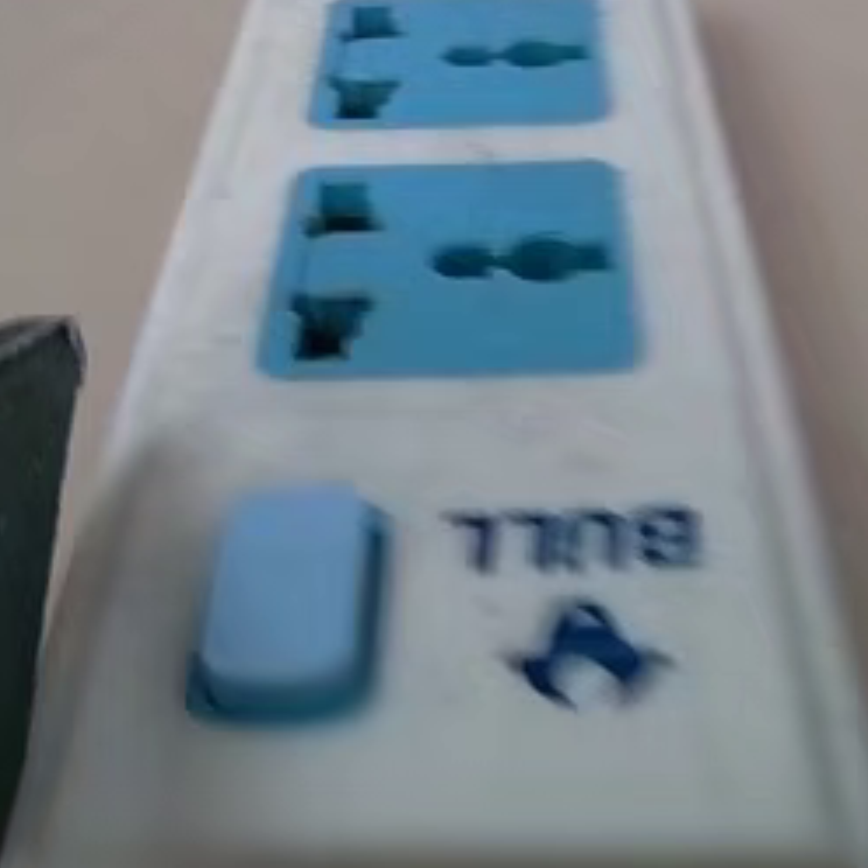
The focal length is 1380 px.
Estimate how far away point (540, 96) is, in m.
0.16
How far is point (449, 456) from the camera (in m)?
0.11
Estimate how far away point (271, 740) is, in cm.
8.6
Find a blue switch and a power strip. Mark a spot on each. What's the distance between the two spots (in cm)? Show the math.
Blue switch: pixel (288, 631), depth: about 9.1 cm
Power strip: pixel (453, 642), depth: about 9.5 cm
Offset in the image plane: about 1.1 cm
Depth offset = 9.5 - 9.1 = 0.4 cm
Total distance = sqrt(offset in the image plane^2 + depth offset^2) = sqrt(1.1^2 + 0.4^2) = 1.2 cm
